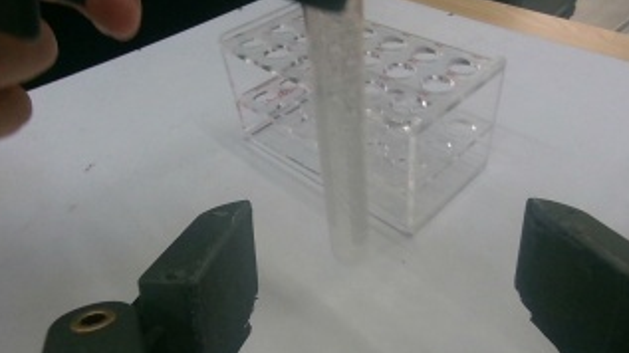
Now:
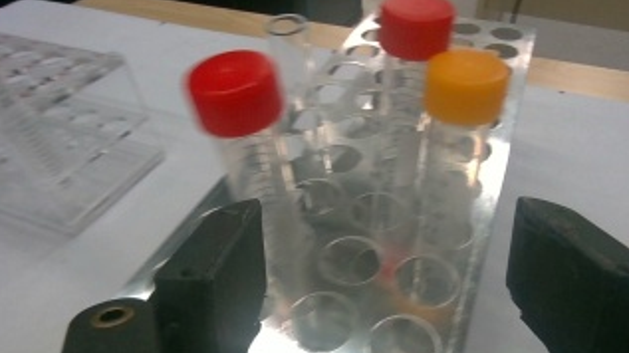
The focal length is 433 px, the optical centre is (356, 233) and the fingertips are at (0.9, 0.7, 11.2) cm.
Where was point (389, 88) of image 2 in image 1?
out of view
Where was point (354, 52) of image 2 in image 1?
out of view
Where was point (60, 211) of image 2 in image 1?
[406, 211]
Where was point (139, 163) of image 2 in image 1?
[469, 171]
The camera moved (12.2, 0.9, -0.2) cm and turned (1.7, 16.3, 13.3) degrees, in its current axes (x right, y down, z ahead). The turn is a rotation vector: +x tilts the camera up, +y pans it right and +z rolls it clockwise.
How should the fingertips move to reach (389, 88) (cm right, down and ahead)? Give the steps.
Match in image 1: out of view, so can't triangulate
Depth ≈ 13.0 cm
Right of the camera = (x − centre x) × depth / focal length = (389 − 356) × 13.0 / 433 = 1.0 cm
Down from the camera = (y − centre y) × depth / focal length = (88 − 233) × 13.0 / 433 = -4.4 cm
Offset = (right, down, depth) − fingertips = (1.0, -4.4, 13.0) − (0.9, 0.7, 11.2) = (0.1, -5.1, 1.8) cm
Between the fingers? no
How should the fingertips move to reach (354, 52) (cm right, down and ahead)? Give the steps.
Match in image 1: out of view, so can't triangulate
Depth ≈ 23.7 cm
Right of the camera = (x − centre x) × depth / focal length = (354 − 356) × 23.7 / 433 = -0.1 cm
Down from the camera = (y − centre y) × depth / focal length = (52 − 233) × 23.7 / 433 = -9.9 cm
Offset = (right, down, depth) − fingertips = (-0.1, -9.9, 23.7) − (0.9, 0.7, 11.2) = (-1.0, -10.6, 12.5) cm
Between the fingers? no
